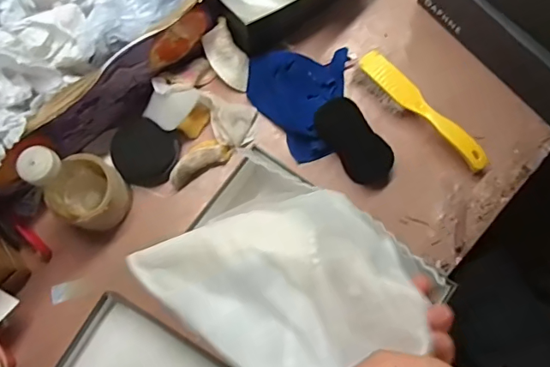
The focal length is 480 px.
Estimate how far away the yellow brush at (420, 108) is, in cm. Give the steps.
Edge pixels: (362, 55), (486, 169)
Actual size across the view: about 23.9 cm
Apparent size = sqrt((486 - 362)^2 + (169 - 55)^2) = 168 px
Distance from the camera = focal length * actual size / apparent size = 480 * 23.9 / 168 = 68.3 cm
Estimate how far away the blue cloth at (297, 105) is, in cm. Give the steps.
Edge pixels: (297, 53), (297, 163)
Actual size across the view: about 16.0 cm
Apparent size = 163 - 53 = 110 px
Distance from the camera = focal length * actual size / apparent size = 480 * 16.0 / 110 = 69.8 cm
